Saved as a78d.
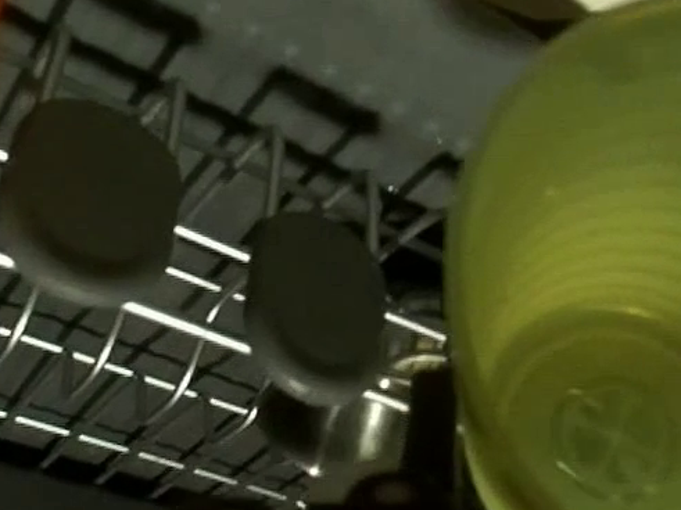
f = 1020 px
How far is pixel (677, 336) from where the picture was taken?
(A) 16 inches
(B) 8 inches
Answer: B
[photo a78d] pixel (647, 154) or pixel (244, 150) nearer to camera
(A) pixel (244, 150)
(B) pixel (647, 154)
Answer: B
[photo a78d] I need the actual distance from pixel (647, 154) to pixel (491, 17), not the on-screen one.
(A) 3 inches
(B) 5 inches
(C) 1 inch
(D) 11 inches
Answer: B
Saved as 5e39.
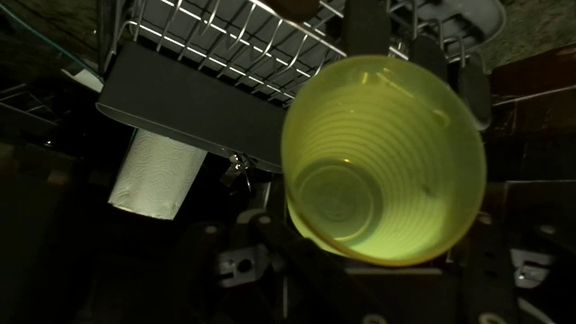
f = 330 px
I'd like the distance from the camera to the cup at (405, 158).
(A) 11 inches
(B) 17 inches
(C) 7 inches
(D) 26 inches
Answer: C
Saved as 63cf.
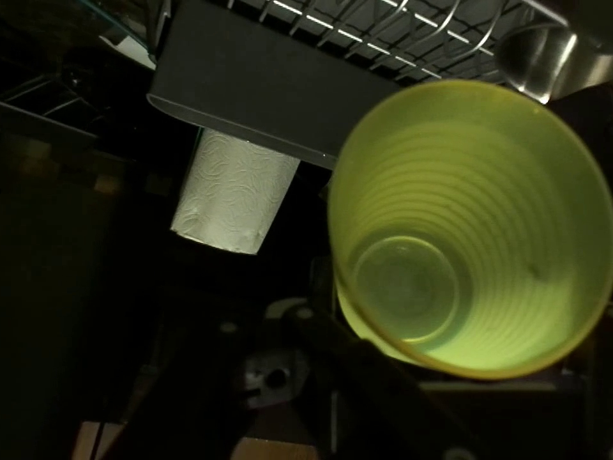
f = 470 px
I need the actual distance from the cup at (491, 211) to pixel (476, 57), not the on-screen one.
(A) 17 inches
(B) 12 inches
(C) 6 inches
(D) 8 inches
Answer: B
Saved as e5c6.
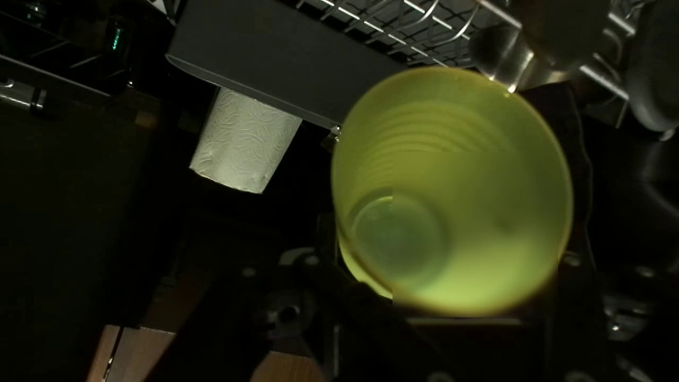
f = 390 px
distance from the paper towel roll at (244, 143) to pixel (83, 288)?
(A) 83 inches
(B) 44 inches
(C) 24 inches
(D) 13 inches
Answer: B
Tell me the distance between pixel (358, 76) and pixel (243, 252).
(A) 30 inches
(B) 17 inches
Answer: A
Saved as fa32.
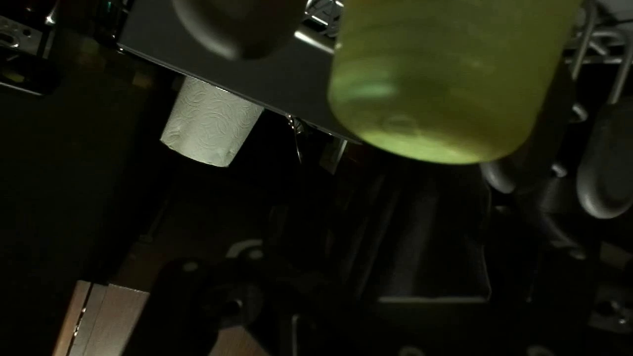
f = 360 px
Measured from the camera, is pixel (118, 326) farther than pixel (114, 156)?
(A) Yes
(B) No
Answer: B
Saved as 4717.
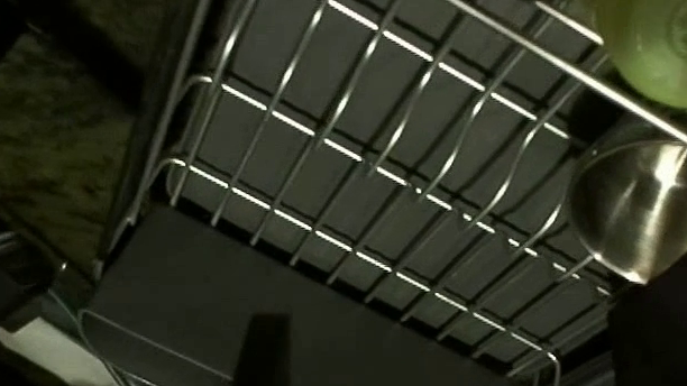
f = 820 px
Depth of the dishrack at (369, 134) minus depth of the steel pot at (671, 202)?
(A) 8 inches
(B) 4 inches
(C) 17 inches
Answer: B
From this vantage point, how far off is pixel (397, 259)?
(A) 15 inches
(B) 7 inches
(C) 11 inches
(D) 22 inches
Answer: D
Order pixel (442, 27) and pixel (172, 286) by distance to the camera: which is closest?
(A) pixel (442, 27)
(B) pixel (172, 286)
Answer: A
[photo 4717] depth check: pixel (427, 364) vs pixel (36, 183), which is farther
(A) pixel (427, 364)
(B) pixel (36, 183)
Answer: B
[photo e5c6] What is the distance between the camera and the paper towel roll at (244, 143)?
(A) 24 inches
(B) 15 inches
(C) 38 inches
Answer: A
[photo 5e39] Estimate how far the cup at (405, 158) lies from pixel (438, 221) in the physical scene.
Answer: 2 inches
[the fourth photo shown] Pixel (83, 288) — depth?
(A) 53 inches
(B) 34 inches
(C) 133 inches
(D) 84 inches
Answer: A
